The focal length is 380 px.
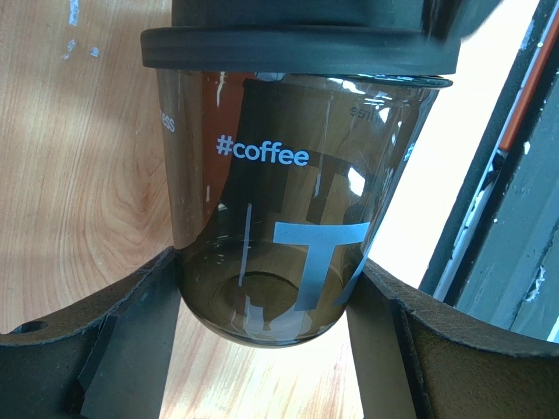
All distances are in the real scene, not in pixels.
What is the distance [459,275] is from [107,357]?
23.6cm

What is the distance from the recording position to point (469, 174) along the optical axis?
0.768 feet

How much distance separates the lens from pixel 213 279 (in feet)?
0.363

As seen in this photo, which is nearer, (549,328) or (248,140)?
(248,140)

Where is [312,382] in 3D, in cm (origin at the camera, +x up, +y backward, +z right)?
(-10.1, -22.1, 1.9)

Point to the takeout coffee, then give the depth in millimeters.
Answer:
(282, 192), 93 millimeters

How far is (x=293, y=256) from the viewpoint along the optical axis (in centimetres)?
10.2

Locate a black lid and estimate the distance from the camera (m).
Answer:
(299, 48), 0.074 m

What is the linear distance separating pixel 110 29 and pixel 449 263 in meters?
0.227

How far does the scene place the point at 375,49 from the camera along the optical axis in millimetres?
74

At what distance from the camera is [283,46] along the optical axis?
0.242 ft

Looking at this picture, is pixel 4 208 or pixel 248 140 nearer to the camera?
pixel 248 140

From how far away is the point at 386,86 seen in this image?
0.082 metres

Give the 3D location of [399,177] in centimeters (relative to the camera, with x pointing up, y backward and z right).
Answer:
(0.9, -10.6, 3.3)

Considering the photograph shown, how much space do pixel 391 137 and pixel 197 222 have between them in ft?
0.183

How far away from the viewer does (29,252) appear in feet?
0.457

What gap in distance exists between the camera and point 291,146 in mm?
87
